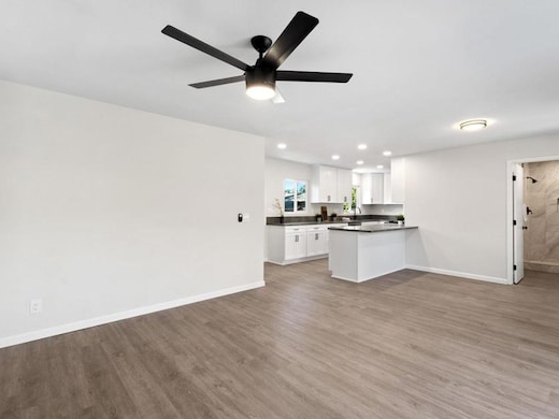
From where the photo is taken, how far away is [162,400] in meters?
1.98

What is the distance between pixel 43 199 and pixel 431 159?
20.3 feet

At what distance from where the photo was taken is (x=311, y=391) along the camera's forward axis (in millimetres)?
2035

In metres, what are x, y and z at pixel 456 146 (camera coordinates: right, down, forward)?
(3.33, -1.19, 5.23)

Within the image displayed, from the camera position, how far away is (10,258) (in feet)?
9.20

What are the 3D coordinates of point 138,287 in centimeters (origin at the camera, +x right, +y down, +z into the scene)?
(-170, 94, 354)

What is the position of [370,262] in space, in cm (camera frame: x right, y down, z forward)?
(167, 97, 519)

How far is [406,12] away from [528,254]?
681cm

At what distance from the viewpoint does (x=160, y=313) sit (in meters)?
3.59

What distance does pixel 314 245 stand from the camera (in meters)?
6.92

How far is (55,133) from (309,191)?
5670mm

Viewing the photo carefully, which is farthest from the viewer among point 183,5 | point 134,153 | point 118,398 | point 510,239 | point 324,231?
point 324,231

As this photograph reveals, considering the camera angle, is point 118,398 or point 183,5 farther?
point 118,398

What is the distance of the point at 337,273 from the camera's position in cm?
527

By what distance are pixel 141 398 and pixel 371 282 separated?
12.9ft

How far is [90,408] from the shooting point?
75.8 inches

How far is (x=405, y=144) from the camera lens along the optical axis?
510 cm

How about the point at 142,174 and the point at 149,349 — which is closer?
the point at 149,349

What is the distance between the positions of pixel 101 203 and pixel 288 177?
4612 millimetres

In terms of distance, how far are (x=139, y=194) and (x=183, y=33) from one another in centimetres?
251

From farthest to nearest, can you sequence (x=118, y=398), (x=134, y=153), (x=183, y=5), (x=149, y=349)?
1. (x=134, y=153)
2. (x=149, y=349)
3. (x=118, y=398)
4. (x=183, y=5)

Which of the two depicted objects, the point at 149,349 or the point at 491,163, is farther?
the point at 491,163

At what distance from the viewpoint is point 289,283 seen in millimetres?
4935
